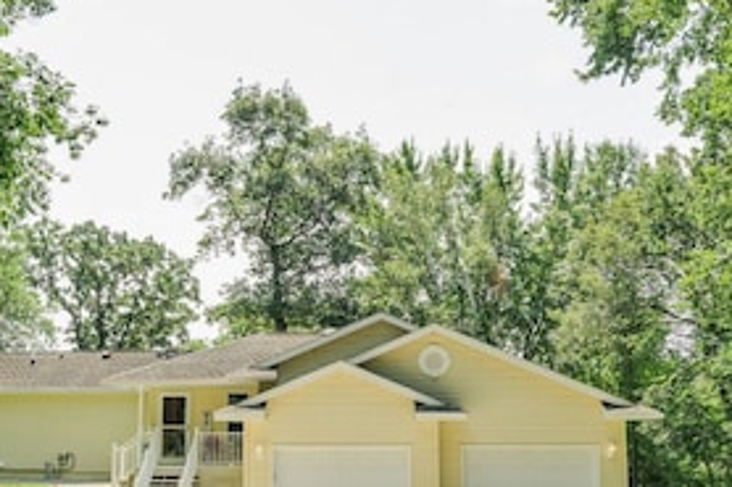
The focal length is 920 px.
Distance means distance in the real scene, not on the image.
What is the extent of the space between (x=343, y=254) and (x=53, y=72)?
24423mm

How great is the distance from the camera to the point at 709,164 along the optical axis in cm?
2054

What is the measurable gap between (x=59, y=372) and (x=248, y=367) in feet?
27.7

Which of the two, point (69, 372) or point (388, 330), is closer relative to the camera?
point (388, 330)

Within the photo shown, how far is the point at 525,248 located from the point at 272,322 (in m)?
10.5

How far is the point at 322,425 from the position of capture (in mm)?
18319

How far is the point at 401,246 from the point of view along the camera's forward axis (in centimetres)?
3530

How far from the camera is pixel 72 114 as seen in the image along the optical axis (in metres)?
12.9

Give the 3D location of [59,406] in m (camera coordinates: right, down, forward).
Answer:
(-9.21, 4.90, 27.25)

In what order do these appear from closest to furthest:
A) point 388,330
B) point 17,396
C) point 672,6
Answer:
point 672,6 → point 388,330 → point 17,396

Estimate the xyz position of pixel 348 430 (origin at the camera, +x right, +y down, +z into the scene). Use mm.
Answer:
(-357, 3732, 18288)

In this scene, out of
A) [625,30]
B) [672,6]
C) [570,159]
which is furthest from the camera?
[570,159]

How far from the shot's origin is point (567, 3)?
16.3m

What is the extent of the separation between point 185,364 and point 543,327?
644 inches

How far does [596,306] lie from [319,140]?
42.1ft

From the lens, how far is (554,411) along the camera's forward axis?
18913 mm

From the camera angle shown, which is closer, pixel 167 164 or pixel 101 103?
pixel 101 103

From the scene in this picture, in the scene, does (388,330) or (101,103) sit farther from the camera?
(388,330)

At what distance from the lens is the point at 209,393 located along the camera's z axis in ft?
75.2

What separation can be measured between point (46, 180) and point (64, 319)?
118 ft

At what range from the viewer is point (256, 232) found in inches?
1439

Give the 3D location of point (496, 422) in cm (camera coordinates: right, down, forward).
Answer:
(265, 368, 1893)

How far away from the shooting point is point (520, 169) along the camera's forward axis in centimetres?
3794
